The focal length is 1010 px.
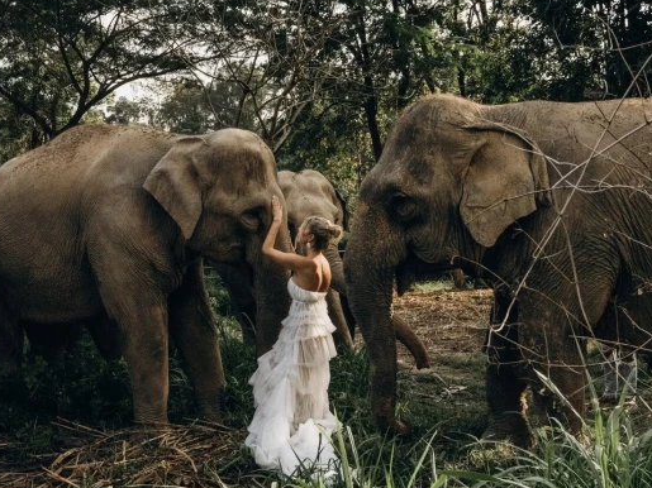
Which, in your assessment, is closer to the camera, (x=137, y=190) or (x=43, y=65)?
(x=137, y=190)

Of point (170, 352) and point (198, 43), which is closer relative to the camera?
point (170, 352)

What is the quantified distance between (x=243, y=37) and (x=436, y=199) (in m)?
8.98

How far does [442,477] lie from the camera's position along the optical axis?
4251 mm

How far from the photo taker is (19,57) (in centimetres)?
2053

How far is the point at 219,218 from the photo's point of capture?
7.32 m

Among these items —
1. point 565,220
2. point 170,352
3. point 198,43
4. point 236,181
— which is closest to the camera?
point 565,220

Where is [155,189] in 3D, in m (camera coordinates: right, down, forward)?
(-1.23, -0.40, 7.23)

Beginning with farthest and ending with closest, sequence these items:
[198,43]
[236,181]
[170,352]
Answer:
1. [198,43]
2. [170,352]
3. [236,181]

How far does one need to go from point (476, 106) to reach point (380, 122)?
55.9 ft

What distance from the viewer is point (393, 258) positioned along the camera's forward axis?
21.2ft

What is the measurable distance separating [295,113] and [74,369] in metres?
7.51

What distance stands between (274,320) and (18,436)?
6.70 feet

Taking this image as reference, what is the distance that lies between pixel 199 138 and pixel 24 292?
6.45 feet

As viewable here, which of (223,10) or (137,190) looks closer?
(137,190)

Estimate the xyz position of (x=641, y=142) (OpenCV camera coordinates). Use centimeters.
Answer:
(189, -61, 609)

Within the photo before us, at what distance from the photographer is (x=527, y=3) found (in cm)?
1618

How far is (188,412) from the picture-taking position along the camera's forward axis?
7999 millimetres

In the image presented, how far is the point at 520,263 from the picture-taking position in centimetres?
634

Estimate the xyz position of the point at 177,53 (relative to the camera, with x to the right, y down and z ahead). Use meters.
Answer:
(-2.18, -2.81, 14.86)

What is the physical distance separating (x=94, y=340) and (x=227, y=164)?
3.22 m

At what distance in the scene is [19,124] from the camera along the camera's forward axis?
2252cm

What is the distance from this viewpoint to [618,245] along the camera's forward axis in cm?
609
